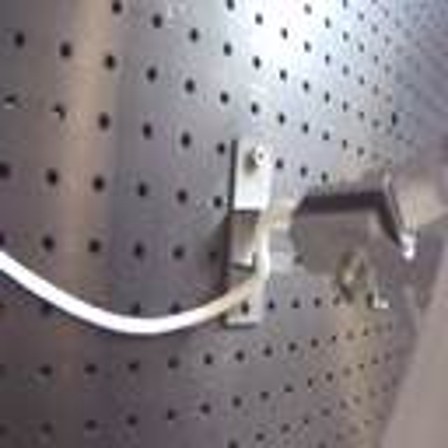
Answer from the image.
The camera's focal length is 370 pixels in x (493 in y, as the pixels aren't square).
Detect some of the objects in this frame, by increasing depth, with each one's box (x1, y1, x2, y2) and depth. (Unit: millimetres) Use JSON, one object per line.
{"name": "perforated metal panel", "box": [0, 0, 448, 448], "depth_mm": 183}
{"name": "white cable", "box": [0, 200, 294, 336], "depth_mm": 205}
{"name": "metal mounting bracket", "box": [224, 140, 273, 326], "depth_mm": 227}

